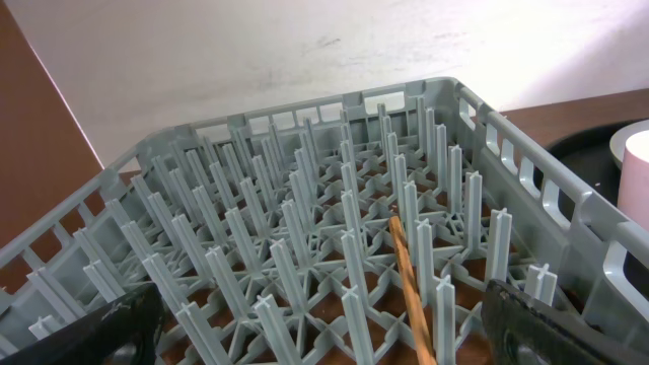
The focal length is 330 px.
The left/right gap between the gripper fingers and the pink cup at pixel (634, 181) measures 25 centimeters to the right.
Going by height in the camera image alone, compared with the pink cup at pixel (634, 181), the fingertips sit lower.
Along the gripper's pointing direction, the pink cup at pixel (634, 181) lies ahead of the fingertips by 16 centimeters.
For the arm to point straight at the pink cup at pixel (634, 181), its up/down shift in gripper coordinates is 4 centimeters down.
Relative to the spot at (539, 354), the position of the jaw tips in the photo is higher.
